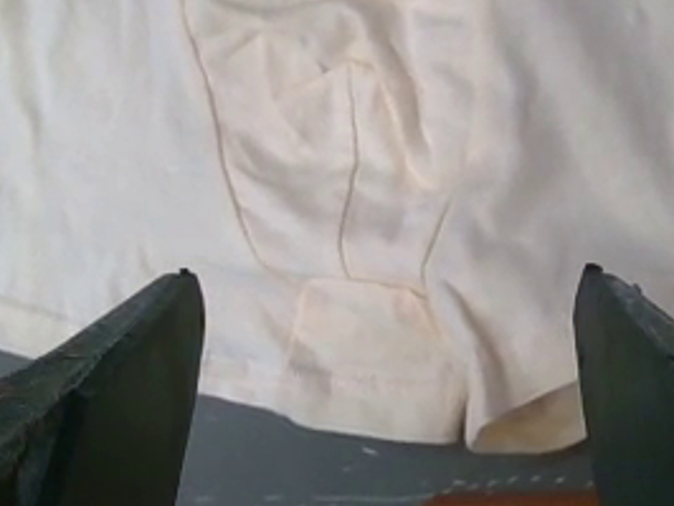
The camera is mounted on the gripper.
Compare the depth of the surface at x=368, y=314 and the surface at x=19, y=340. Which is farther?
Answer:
the surface at x=19, y=340
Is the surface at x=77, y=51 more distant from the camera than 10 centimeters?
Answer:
yes
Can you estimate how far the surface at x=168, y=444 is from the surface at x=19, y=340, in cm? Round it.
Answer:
25 centimeters
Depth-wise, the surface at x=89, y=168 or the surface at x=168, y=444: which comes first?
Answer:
the surface at x=168, y=444
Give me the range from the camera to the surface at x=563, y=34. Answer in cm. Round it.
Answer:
27 centimeters
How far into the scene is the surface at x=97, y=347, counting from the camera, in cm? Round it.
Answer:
11 centimeters
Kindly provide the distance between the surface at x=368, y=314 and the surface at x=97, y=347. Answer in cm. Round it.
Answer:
19 centimeters
